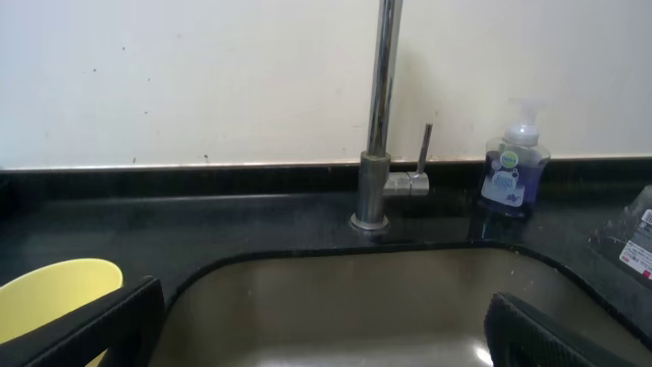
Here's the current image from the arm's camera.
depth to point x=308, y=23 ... 42 cm.
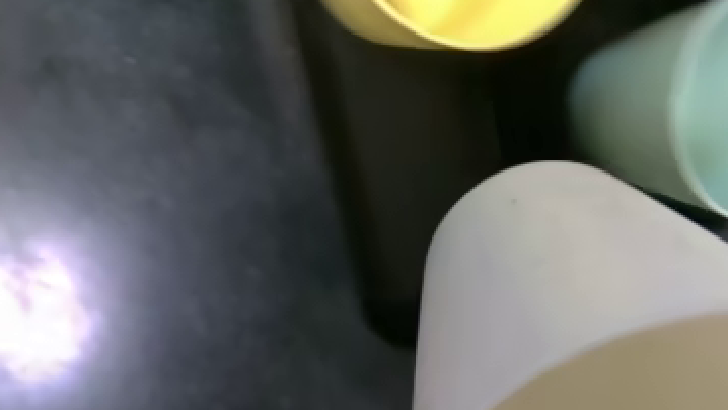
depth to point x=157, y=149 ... 24 cm.
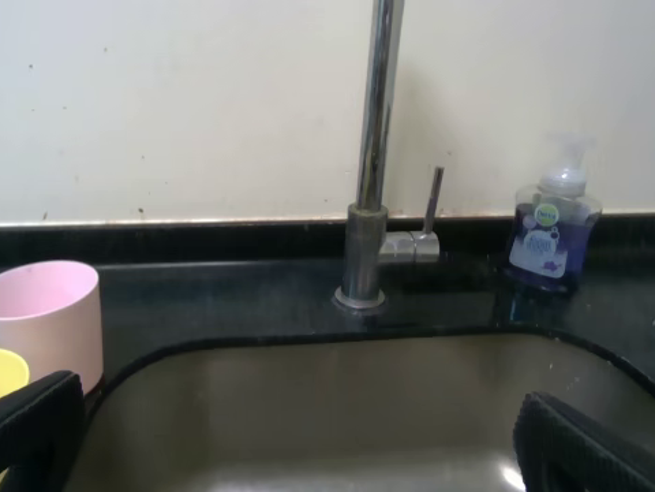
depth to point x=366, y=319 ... 42 cm.
